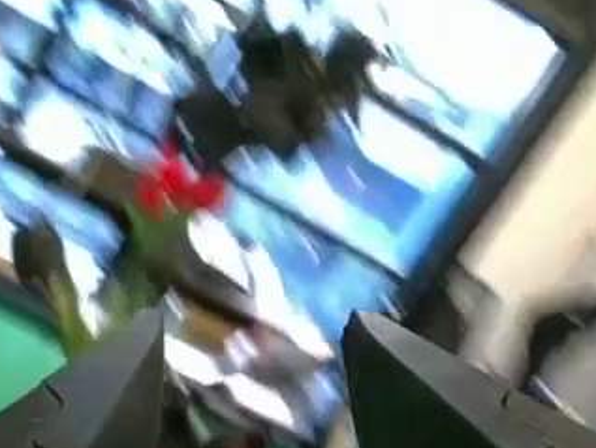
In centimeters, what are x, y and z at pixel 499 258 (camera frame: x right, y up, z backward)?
(107.5, -19.3, -353.8)

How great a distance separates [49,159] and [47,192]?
0.235ft

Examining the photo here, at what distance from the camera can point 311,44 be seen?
1.784 feet

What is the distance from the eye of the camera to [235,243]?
1659mm

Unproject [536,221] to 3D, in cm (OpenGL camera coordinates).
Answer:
(124.9, 1.2, -348.9)

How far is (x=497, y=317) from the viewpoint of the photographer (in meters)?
3.543

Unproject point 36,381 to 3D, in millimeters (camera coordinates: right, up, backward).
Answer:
(-326, -197, -716)

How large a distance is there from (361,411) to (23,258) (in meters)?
0.286

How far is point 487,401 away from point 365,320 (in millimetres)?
29

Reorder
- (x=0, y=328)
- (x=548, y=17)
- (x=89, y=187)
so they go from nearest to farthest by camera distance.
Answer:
(x=0, y=328), (x=89, y=187), (x=548, y=17)

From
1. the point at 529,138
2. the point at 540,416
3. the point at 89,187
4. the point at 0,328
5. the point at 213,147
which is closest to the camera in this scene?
the point at 540,416

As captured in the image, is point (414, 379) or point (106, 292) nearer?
point (414, 379)

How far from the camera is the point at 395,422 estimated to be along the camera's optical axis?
3.37 inches

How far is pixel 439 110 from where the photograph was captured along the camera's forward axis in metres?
3.694

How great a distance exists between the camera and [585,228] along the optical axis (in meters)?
3.518

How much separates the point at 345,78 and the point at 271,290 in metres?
0.983

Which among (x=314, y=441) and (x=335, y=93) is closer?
(x=335, y=93)

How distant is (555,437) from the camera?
0.067 m

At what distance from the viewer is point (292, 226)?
12.426ft

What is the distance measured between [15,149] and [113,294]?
1.473 feet

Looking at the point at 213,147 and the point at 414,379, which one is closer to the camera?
the point at 414,379

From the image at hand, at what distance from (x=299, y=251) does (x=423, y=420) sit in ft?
12.316

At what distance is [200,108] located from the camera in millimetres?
541
